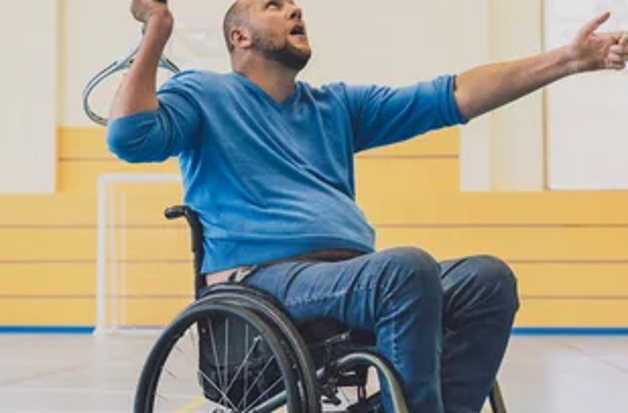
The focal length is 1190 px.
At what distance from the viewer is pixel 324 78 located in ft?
35.2

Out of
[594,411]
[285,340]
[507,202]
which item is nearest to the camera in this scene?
[285,340]

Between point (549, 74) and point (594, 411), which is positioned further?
point (594, 411)

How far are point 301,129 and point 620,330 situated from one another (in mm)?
8569

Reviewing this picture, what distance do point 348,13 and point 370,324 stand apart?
9.02 meters

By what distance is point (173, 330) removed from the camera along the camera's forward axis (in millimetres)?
2208

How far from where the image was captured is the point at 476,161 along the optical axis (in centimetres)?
1060

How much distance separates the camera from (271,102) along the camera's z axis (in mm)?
2410

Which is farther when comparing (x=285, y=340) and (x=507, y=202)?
(x=507, y=202)

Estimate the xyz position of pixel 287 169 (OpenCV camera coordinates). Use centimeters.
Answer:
(-5, -7, 232)

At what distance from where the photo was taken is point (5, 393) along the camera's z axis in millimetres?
5470

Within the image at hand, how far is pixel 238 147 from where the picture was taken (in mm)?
2316

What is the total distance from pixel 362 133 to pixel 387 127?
0.18 feet

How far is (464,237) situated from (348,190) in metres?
8.18

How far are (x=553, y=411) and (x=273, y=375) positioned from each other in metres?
2.53

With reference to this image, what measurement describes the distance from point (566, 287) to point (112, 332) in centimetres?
403

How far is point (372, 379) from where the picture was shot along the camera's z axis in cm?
600

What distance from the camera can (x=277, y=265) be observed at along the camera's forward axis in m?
2.21

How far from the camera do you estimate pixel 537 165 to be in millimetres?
10615

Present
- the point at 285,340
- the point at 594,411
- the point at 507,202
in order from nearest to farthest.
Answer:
the point at 285,340
the point at 594,411
the point at 507,202

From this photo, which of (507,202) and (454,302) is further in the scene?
(507,202)

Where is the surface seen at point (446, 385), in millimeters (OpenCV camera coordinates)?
(239, 324, 2139)

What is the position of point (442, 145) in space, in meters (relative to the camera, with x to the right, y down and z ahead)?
(1.16, -0.55, 10.73)
